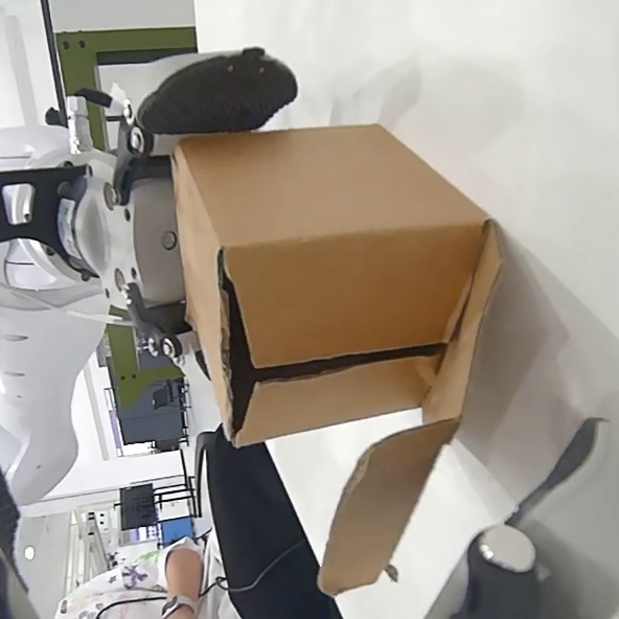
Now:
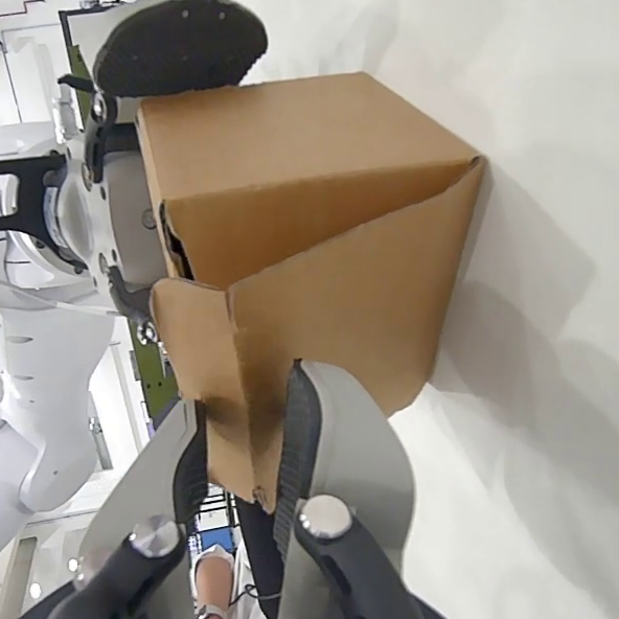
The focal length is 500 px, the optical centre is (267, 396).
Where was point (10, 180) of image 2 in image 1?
[26, 189]
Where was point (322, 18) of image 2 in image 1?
[340, 63]
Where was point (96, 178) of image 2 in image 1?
[122, 201]
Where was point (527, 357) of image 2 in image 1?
[522, 399]
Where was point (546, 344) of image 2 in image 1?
[540, 392]
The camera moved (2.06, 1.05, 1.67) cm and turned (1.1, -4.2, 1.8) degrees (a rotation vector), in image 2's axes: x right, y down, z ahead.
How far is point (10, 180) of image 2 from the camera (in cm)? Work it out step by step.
Same point in image 1: (26, 189)
Lens distortion: too large to triangulate
Depth ≈ 23.6 cm
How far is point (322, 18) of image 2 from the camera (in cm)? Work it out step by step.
Same point in image 1: (340, 63)
Lens distortion: too large to triangulate
Depth ≈ 19.5 cm
